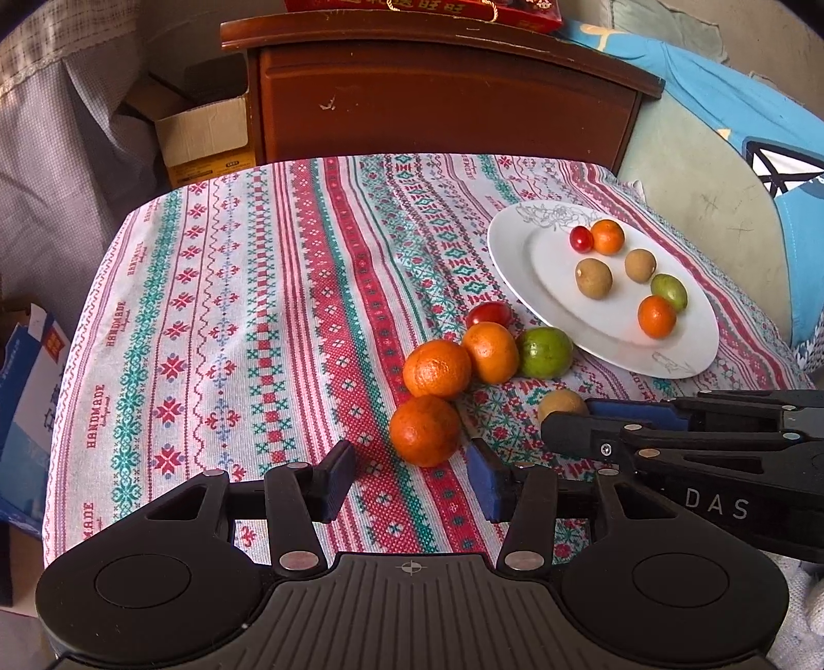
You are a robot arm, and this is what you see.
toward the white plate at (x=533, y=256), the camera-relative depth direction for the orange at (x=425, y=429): farther
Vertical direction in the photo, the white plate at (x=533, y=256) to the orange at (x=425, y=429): down.
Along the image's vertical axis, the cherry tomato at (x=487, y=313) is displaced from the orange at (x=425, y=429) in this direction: up.
